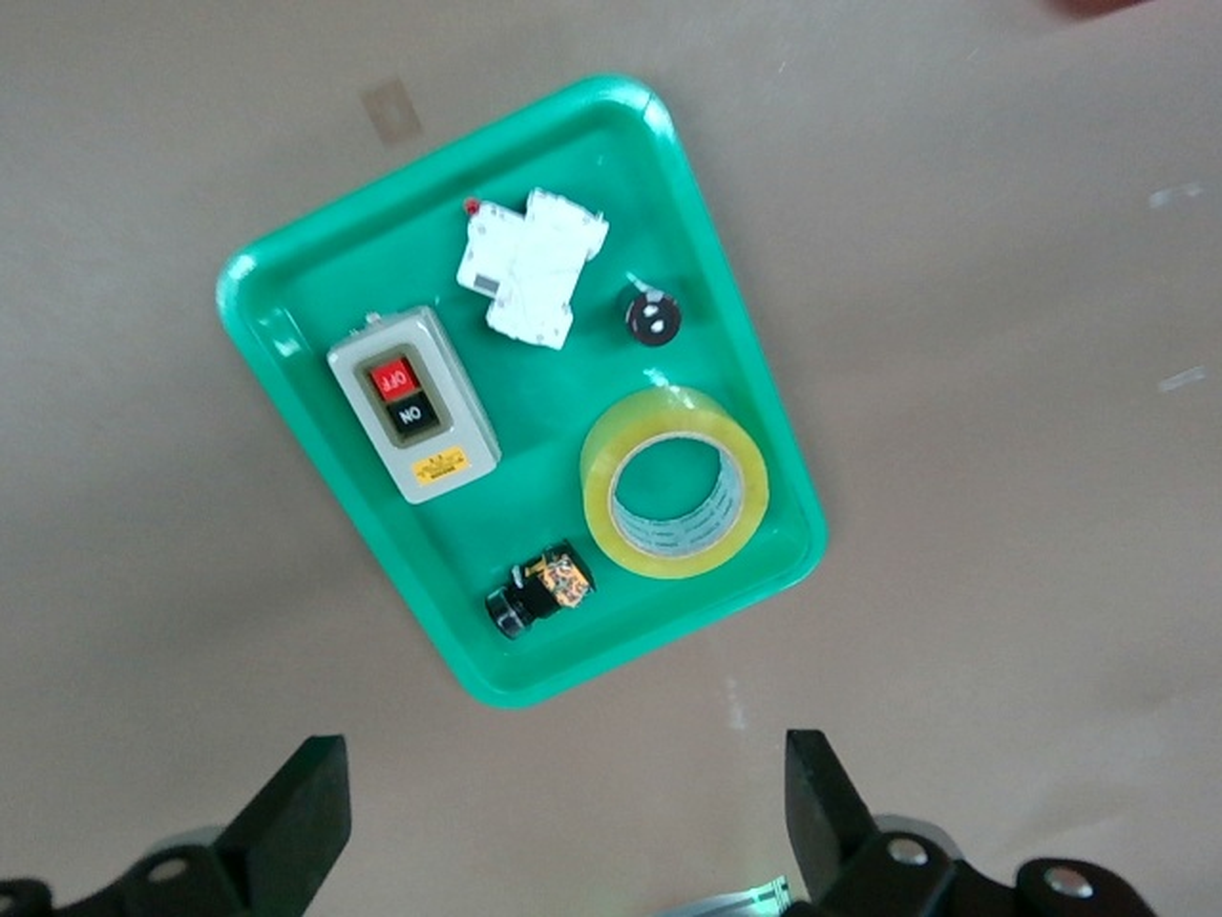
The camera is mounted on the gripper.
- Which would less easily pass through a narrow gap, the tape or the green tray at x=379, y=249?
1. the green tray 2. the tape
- 1.
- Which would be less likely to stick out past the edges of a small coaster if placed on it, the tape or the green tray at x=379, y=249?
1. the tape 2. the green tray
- 1.
